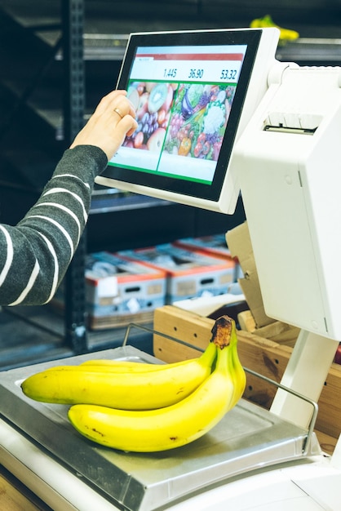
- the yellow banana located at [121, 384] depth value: 112.3 cm
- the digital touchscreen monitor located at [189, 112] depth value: 124.1 cm
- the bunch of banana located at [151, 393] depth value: 111.7 cm
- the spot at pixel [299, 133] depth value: 108.1 cm
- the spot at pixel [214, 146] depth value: 119.5 cm
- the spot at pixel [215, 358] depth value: 113.1 cm
